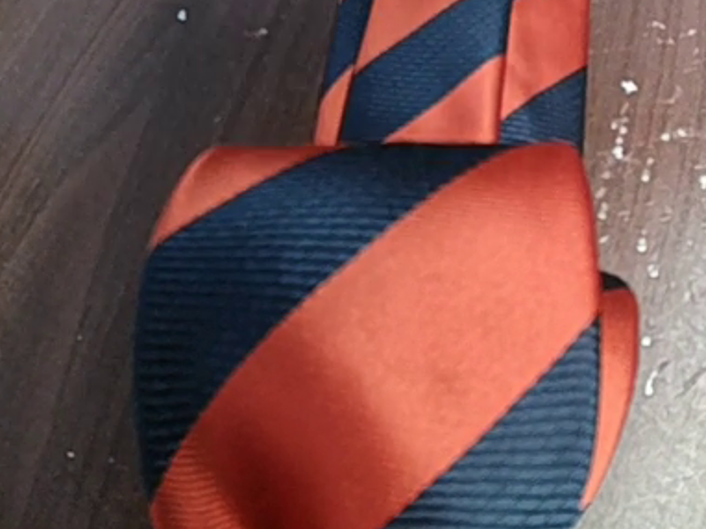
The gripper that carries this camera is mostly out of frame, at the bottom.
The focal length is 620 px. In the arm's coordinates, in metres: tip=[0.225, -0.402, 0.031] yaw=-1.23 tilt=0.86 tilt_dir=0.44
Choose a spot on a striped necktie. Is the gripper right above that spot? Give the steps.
Striped necktie: at (390, 343)
Going straight down, the gripper lands at: (358, 526)
Error right in the image ≈ 0.008 m
Error up in the image ≈ 0.024 m
Image right, in the arm's axes = (cos(yaw), sin(yaw)) = (cos(-1.23), sin(-1.23)) = (0.334, -0.942)
Image up, in the arm's axes = (-sin(yaw), cos(yaw)) = (0.942, 0.334)
Move = error right × image right + error up × image up = 0.008 × (0.334, -0.942) + 0.024 × (0.942, 0.334) = (0.025, 0.000) m
Target = tip + move = (0.225, -0.402) + (0.025, 0.000) = (0.250, -0.402) m
Length of the move = √(0.025² + 0.000²) = 0.025 m
Lined up (within 0.02 m)? 0.025 ≥ 0.02, so no
